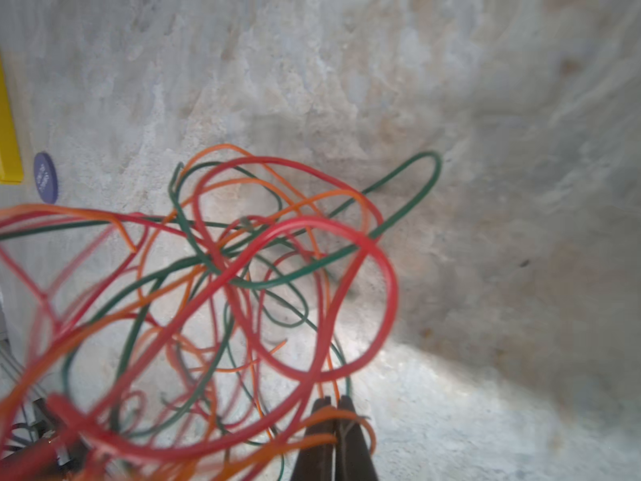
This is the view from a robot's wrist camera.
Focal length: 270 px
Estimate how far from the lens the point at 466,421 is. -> 10.8 centimetres
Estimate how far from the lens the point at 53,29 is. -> 24.7 centimetres
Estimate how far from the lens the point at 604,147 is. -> 8.0 centimetres
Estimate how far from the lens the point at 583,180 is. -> 8.3 centimetres
